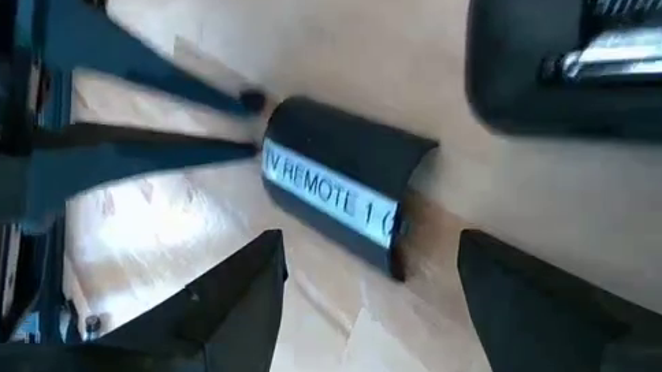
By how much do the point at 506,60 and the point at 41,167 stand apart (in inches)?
5.38

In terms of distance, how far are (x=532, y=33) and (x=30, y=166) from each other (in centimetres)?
14.3

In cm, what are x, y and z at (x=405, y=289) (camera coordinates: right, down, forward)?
(2.1, 3.0, 12.8)

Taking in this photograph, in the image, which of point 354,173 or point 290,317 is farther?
point 290,317

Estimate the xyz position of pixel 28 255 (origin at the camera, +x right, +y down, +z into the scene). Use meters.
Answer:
(-0.111, 0.025, 0.163)

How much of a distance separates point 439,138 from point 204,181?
0.436 ft

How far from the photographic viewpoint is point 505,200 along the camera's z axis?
4.06 inches

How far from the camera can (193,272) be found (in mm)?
232

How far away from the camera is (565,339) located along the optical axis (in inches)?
2.63

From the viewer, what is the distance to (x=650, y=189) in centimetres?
8.2

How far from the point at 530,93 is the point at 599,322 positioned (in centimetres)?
4.1

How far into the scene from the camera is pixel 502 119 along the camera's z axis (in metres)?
0.088

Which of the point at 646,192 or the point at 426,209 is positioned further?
the point at 426,209

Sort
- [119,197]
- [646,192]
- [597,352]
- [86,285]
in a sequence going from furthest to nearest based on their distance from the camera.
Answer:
[86,285], [119,197], [646,192], [597,352]

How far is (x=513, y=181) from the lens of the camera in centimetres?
10.1

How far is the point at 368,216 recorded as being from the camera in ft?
0.389

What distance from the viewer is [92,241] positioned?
14.65 inches

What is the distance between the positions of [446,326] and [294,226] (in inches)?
2.64

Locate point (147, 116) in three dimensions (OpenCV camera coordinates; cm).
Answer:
(-10.7, -4.0, 26.0)

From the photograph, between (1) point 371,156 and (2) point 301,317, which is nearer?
(1) point 371,156

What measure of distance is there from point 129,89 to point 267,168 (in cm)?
17.3

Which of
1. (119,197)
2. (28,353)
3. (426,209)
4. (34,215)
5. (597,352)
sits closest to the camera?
(28,353)

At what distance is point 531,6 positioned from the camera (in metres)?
0.078
